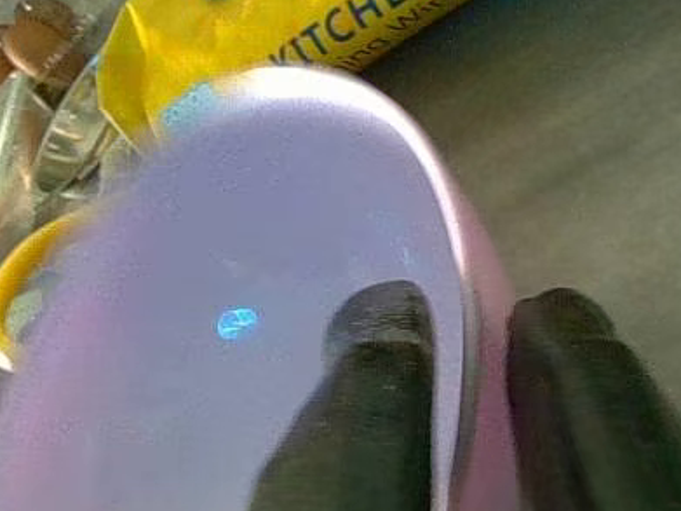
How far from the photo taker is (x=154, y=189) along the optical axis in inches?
6.91

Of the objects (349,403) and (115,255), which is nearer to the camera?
(349,403)

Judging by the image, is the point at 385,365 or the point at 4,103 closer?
the point at 385,365

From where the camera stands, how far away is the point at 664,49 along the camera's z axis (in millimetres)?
170

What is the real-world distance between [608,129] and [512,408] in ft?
0.364

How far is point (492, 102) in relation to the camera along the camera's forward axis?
20.5cm

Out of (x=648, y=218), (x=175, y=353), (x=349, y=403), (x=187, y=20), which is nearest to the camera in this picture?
(x=349, y=403)

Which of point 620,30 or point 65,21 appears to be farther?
point 65,21

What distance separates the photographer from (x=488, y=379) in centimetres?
9.3

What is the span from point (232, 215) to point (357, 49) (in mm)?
76

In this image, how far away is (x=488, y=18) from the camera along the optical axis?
22.3 centimetres

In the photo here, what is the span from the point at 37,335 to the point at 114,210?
1.44 inches

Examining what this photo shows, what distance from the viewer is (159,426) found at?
0.176m

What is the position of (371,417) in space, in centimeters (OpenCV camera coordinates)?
(0.3, 1.5, 6.6)

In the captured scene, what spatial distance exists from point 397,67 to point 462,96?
0.038 m

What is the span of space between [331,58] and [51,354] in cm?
11.6

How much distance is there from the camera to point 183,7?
0.253 m

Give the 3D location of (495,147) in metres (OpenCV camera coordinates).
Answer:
(0.043, -0.030, 0.196)

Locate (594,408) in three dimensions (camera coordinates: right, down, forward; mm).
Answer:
(25, 15, 67)

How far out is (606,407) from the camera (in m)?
0.067

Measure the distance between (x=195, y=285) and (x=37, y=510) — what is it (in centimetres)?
6.4

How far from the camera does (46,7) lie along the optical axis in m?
0.573

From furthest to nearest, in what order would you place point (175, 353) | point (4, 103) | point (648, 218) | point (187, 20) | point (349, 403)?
1. point (4, 103)
2. point (187, 20)
3. point (175, 353)
4. point (648, 218)
5. point (349, 403)
